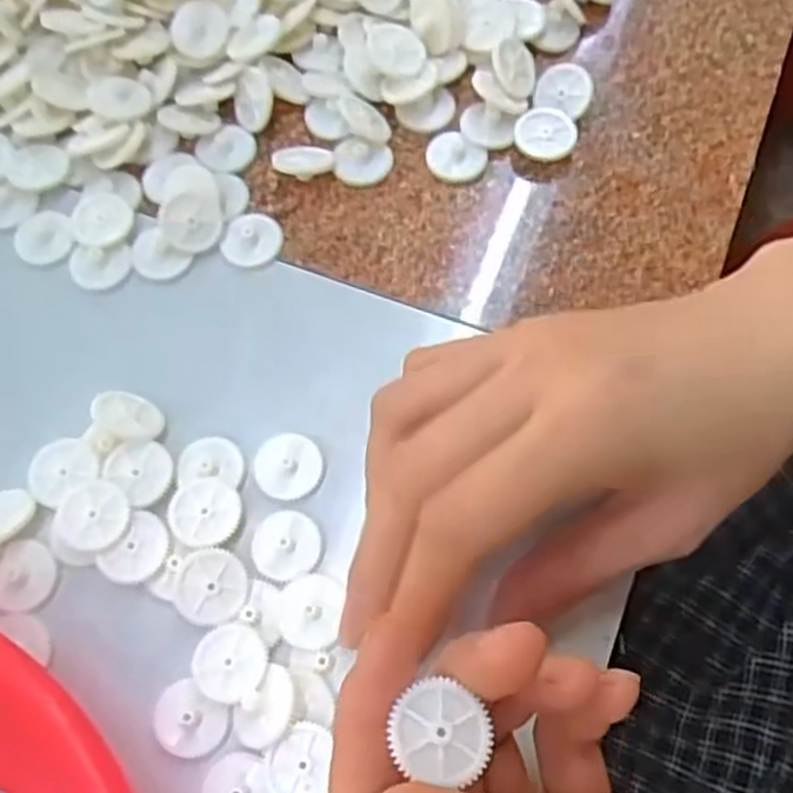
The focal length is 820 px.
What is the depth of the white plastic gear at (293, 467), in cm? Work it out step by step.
Opposite edges: (253, 467), (324, 467)
Actual span ≈ 2.3 cm
Apparent span = 324 - 253 = 71 px
Depth = focal length × actual span / apparent span = 820 × 2.3 / 71 = 26.6 cm
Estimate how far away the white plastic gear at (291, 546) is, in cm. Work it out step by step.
Opposite edges: (285, 510), (285, 583)
Actual span ≈ 2.2 cm
Apparent span = 583 - 510 = 73 px
Depth = focal length × actual span / apparent span = 820 × 2.2 / 73 = 24.7 cm
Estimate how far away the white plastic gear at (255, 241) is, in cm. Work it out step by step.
Opposite edges: (220, 242), (283, 242)
Actual span ≈ 2.2 cm
Apparent span = 283 - 220 = 63 px
Depth = focal length × actual span / apparent span = 820 × 2.2 / 63 = 28.6 cm
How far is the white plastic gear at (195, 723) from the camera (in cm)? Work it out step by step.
Opposite edges: (159, 697), (219, 745)
Actual span ≈ 2.2 cm
Apparent span = √((219 - 159)² + (745 - 697)²) = 77 px
Depth = focal length × actual span / apparent span = 820 × 2.2 / 77 = 23.4 cm
